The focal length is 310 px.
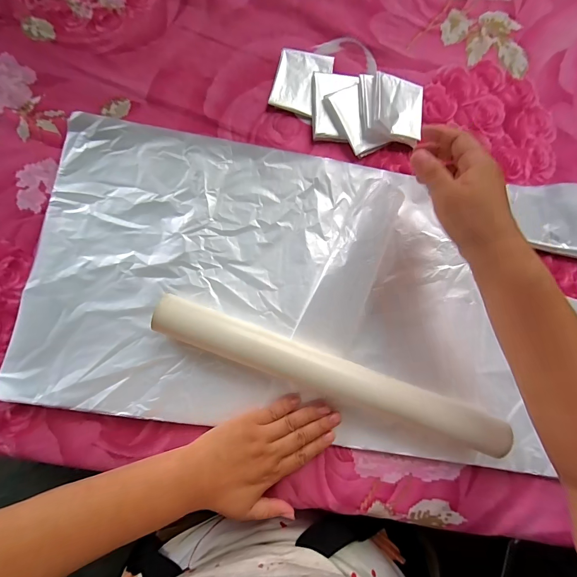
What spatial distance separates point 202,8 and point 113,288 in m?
0.362

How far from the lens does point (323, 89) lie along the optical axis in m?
0.378

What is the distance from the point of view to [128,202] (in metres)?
0.344

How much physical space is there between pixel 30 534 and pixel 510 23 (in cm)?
73.2

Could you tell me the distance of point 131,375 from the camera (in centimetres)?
31.9

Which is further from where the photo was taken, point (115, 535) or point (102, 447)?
point (102, 447)

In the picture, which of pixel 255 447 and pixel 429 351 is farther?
pixel 429 351

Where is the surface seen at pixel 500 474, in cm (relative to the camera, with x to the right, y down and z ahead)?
(22.3, 19.5, 33.0)

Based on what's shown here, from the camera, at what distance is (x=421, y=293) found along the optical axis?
35.6cm

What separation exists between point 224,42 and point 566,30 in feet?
1.479

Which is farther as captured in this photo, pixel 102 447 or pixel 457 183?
pixel 102 447

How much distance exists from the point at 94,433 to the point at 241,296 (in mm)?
200

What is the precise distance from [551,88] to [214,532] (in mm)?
685

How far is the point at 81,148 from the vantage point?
0.345 meters

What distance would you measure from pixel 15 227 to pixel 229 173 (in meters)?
0.236

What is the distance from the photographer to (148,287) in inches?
13.11

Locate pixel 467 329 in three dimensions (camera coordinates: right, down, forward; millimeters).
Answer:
(198, 46, 349)

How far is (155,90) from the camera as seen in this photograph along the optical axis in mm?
375

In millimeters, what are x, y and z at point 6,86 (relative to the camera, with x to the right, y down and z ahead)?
(-322, -231, 358)

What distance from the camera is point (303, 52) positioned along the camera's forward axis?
38.9 centimetres

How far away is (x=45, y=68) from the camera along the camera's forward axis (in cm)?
36.6

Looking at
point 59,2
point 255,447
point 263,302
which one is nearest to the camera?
point 255,447

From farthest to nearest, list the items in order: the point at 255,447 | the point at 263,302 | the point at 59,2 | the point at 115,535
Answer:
the point at 59,2, the point at 263,302, the point at 255,447, the point at 115,535
